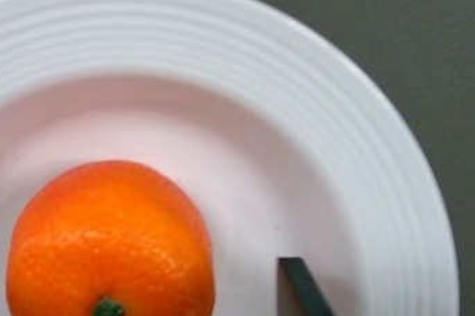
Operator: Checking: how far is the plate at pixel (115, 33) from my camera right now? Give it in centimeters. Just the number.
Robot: 17.3
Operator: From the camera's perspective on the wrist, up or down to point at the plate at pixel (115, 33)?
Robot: up
